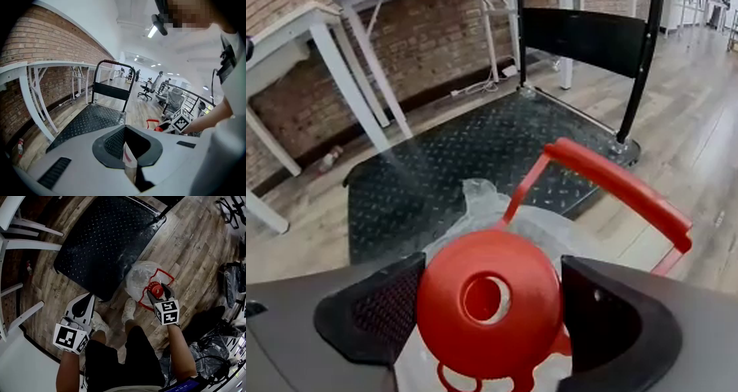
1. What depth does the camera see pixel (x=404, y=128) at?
34.8 inches.
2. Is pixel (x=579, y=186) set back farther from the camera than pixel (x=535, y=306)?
Yes.
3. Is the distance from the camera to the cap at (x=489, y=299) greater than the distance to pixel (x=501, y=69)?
No.
